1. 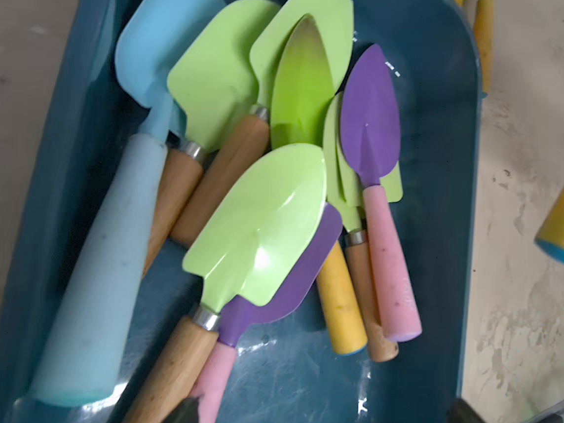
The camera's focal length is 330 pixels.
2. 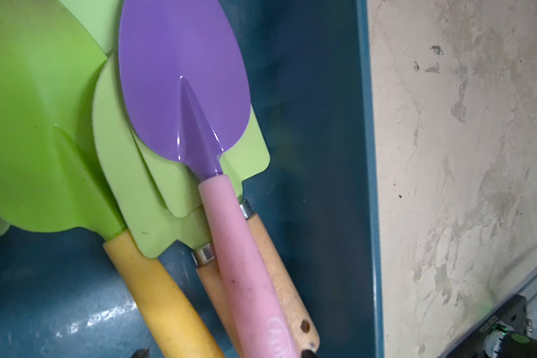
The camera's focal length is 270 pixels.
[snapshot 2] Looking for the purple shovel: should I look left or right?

Left

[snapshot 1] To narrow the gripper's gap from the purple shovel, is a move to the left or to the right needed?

Right

